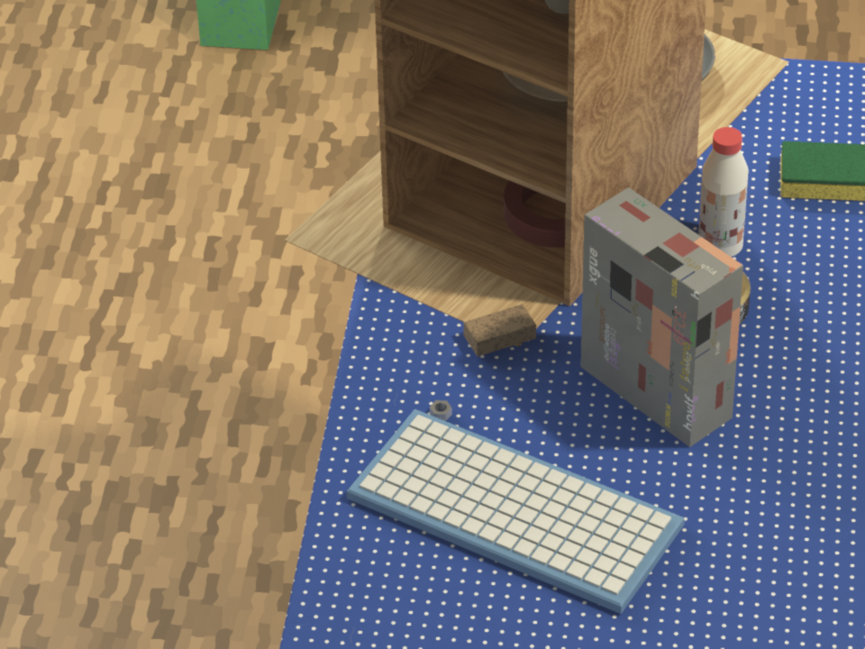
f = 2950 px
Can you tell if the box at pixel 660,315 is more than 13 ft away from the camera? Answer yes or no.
No
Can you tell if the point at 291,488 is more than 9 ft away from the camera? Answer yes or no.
Yes
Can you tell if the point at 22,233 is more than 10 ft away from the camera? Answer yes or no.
Yes
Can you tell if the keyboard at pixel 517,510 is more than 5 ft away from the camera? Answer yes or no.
Yes
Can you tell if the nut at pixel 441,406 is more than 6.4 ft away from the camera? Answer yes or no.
Yes
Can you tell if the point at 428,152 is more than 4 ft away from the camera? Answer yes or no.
Yes
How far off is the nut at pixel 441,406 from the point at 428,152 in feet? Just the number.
1.1
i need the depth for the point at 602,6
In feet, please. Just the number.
9.4
